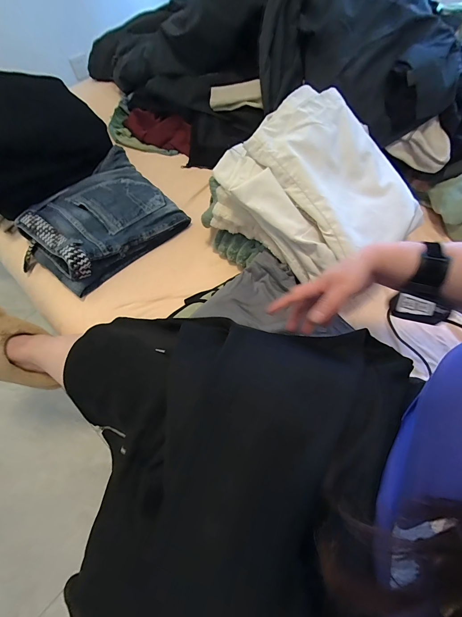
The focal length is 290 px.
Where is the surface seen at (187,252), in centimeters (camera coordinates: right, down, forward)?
(-10.4, -13.5, 69.2)

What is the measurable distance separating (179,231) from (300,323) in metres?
0.398

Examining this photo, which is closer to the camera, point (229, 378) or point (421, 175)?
point (229, 378)

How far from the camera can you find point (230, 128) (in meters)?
0.820

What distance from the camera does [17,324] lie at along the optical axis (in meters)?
0.616

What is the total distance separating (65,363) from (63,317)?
15.9 centimetres

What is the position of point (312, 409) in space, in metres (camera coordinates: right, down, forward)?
(0.097, 0.120, 0.345)

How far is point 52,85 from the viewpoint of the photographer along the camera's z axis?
0.784 m

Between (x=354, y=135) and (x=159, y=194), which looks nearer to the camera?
(x=354, y=135)

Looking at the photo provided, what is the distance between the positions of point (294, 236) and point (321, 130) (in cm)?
20.9

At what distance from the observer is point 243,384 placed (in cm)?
36.7

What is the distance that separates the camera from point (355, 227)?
20.44 inches

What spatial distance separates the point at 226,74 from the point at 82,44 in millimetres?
1473

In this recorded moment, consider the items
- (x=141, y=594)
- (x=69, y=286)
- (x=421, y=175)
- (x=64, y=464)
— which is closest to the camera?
(x=141, y=594)

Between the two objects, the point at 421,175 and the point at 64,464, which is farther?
the point at 64,464

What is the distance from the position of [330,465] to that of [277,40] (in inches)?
32.32

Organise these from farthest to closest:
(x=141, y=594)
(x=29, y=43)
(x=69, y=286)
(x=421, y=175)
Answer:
(x=29, y=43), (x=421, y=175), (x=69, y=286), (x=141, y=594)

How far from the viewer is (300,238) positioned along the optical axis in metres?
0.500

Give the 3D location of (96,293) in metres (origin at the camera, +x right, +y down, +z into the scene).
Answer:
(-0.290, -0.032, 0.626)

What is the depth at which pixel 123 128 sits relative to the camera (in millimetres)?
871

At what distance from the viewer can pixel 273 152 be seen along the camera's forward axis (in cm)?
49.9

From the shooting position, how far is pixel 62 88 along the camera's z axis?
0.797 meters

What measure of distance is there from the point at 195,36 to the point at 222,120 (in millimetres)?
194
